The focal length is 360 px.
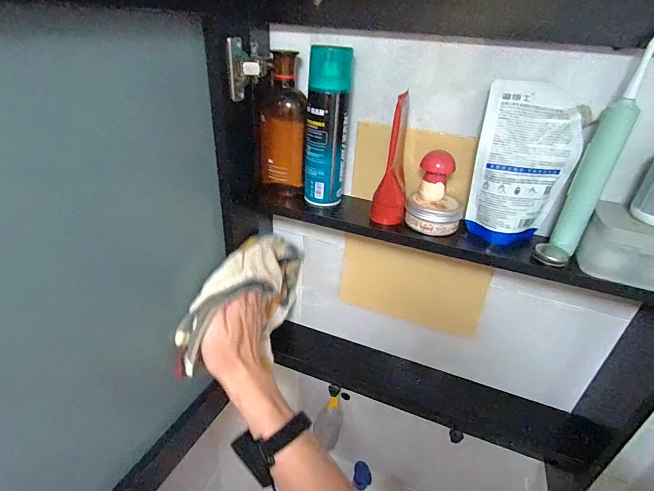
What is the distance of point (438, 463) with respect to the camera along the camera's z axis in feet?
2.768

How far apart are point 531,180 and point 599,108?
0.088m

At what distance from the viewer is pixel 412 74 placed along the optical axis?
0.422 metres

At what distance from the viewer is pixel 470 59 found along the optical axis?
0.395m

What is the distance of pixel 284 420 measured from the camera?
1.380ft

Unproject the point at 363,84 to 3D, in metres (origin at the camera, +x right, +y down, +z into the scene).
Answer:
(0.045, -0.200, 0.447)

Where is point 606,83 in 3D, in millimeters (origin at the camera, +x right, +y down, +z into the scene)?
(279, -161, 360)

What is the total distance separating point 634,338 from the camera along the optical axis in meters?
0.441

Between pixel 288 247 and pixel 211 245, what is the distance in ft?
0.384

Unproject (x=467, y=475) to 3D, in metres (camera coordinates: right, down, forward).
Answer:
(0.318, 0.518, 0.815)

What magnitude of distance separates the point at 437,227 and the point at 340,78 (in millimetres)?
208

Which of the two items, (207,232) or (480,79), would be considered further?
(207,232)

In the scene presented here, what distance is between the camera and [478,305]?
20.69 inches

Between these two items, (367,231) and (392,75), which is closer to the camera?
(392,75)

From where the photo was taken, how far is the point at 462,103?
16.35 inches

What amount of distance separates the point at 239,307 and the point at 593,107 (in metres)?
0.443

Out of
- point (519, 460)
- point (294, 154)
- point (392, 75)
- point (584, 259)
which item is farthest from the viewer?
point (519, 460)

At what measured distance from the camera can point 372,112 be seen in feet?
1.507

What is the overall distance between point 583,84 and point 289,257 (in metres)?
0.401

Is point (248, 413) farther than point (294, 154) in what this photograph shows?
No

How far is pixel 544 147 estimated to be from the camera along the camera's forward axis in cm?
37.9

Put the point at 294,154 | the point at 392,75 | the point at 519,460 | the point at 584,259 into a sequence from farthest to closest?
the point at 519,460 → the point at 294,154 → the point at 392,75 → the point at 584,259

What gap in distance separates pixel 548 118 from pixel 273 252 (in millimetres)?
364
